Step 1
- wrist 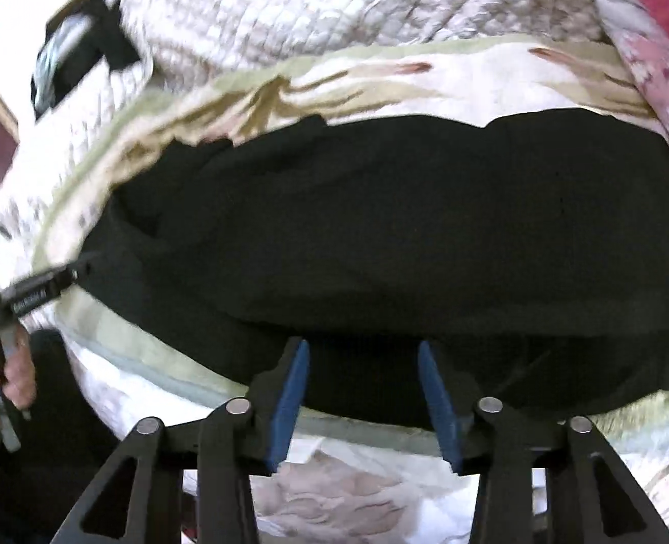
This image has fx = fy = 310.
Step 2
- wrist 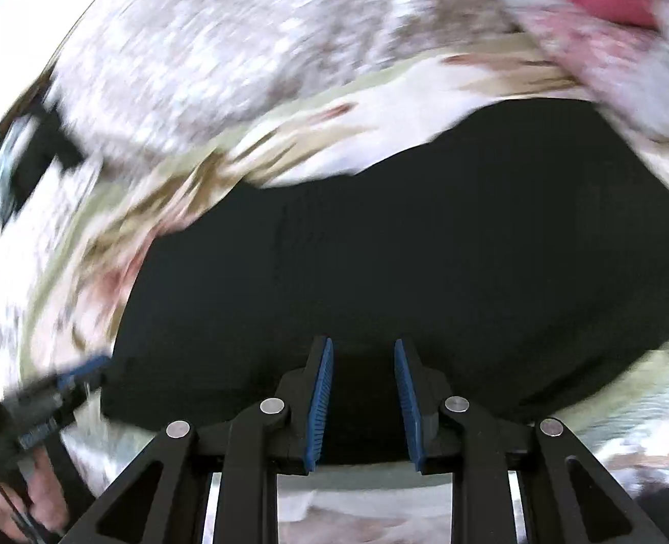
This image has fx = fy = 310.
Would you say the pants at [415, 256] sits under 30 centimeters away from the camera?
yep
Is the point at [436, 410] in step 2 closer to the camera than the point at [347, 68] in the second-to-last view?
yep
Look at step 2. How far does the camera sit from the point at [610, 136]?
approx. 12.5 centimeters
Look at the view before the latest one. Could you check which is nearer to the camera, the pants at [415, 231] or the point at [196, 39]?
the pants at [415, 231]
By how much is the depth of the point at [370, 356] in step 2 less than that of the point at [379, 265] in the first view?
2.1 centimeters
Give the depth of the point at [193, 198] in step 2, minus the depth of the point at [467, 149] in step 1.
20.6 centimeters
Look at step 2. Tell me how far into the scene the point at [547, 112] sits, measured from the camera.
approx. 15.6 centimeters
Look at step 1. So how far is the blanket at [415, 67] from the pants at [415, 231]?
approx. 26.5 centimeters
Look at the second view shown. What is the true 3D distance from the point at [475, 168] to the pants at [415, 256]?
approx. 6.8 centimeters
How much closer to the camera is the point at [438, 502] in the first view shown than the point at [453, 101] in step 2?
10.7 centimeters
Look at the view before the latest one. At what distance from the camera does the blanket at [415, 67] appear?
approx. 30.5 centimeters
